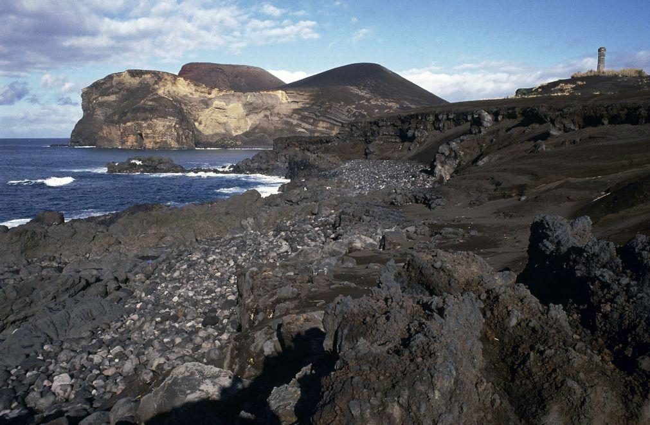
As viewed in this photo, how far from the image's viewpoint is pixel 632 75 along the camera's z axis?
39.6m

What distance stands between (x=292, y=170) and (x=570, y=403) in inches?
1458

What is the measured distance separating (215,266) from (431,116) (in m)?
25.8

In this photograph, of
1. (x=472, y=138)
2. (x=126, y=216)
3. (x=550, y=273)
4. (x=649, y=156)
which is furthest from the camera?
(x=472, y=138)

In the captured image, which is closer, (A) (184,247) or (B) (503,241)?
(B) (503,241)

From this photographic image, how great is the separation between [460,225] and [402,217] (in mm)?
2565

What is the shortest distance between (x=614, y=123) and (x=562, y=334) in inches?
717

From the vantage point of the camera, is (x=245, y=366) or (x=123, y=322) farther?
(x=123, y=322)

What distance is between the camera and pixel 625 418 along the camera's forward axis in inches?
106

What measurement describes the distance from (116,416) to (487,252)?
7035 mm

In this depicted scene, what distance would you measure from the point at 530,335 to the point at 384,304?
1.04 metres

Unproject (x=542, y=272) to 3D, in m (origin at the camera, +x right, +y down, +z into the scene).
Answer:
(2.14, 0.59, 4.53)

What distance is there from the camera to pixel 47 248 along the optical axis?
1408 cm

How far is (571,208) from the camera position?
11.6 metres

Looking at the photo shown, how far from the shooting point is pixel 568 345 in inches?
123

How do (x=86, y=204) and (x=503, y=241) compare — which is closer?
(x=503, y=241)

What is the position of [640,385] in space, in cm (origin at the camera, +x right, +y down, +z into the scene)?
(192, 105, 279)

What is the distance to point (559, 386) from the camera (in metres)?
2.84

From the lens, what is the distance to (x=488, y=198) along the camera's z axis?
14633mm

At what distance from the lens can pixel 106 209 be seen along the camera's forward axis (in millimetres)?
25281

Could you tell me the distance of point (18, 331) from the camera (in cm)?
777

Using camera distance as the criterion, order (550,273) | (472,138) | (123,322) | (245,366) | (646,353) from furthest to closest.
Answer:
1. (472,138)
2. (123,322)
3. (245,366)
4. (550,273)
5. (646,353)

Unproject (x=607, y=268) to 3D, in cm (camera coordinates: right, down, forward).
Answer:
(223, 44, 363)
